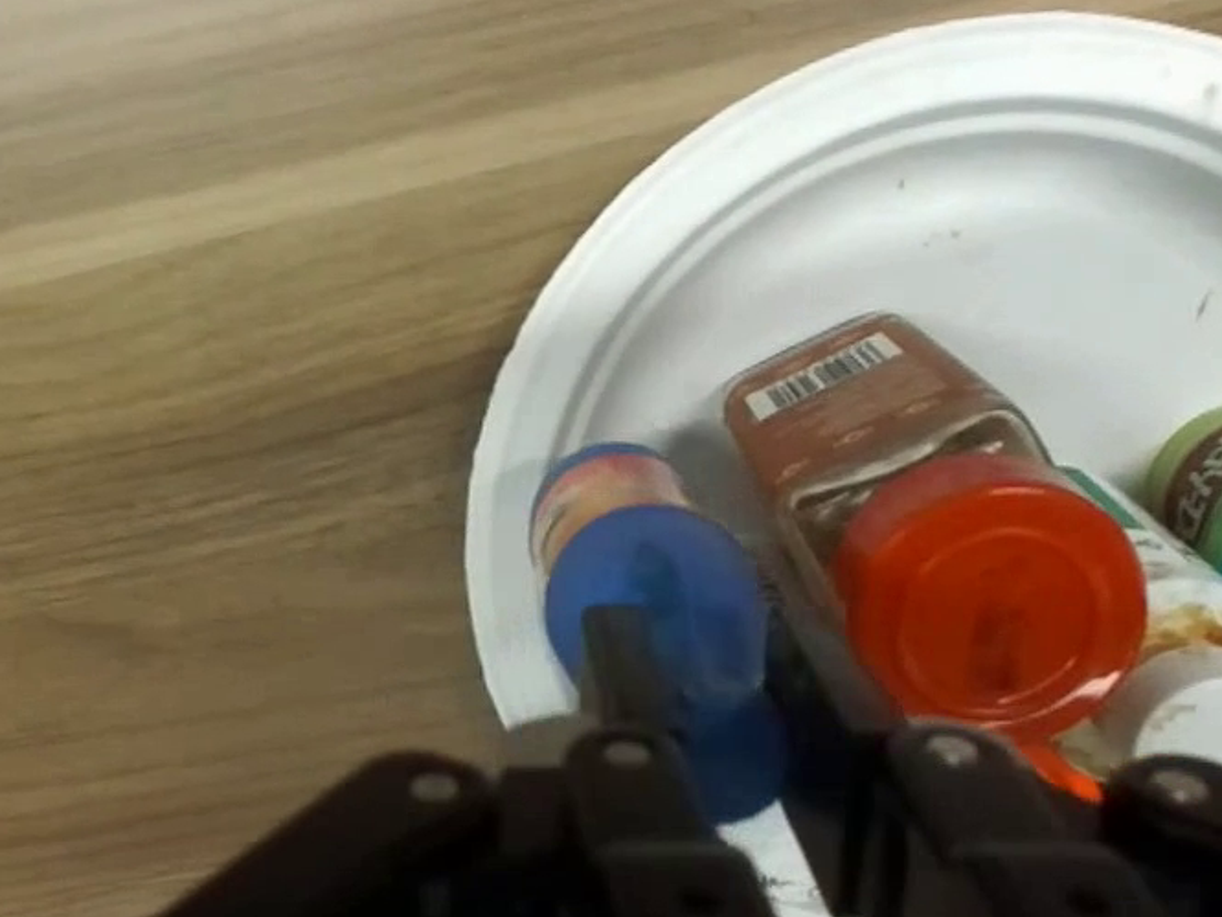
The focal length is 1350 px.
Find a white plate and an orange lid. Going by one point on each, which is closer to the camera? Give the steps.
White plate: at (1072, 184), depth ≈ 27.6 cm
Orange lid: at (982, 570), depth ≈ 19.5 cm
Depths: 19.5 < 27.6
Closer to the camera: orange lid
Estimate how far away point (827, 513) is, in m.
0.22
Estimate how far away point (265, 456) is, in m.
0.31
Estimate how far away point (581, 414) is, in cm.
28.6
